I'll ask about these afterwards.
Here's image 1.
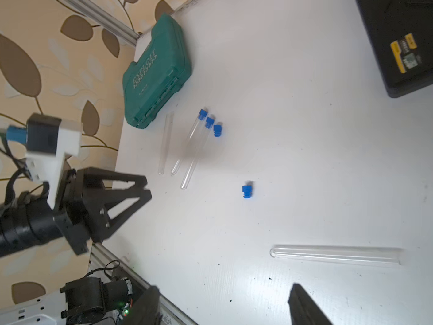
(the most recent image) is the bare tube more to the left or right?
right
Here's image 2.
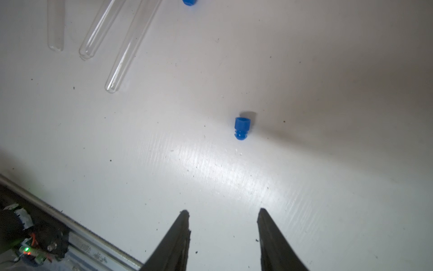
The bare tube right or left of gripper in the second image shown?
left
